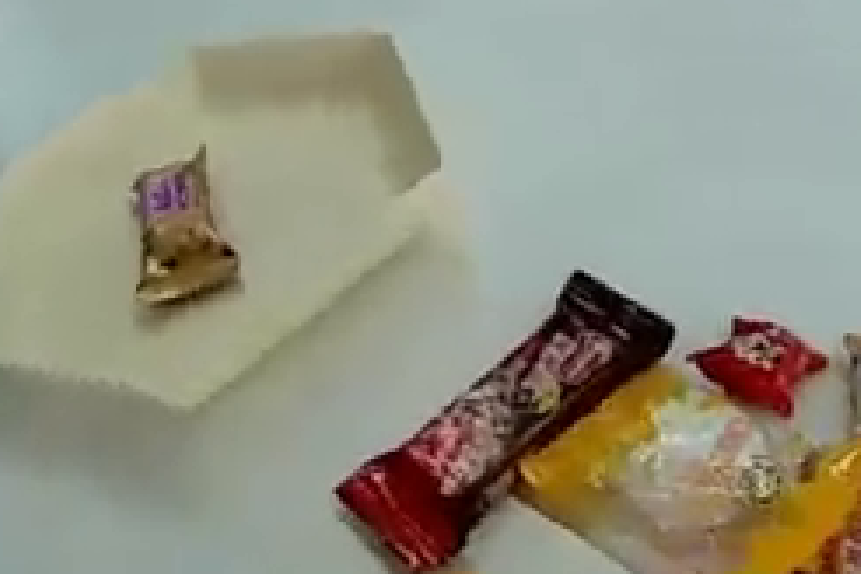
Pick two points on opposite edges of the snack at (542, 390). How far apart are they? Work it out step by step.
Real size ≈ 9.6 cm
Edge pixels: (378, 538), (639, 304)
Apparent size = √((639 − 378)² + (538 − 304)²) = 351 px
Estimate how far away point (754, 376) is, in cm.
18.4
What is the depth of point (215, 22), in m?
0.44
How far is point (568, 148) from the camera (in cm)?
28.6
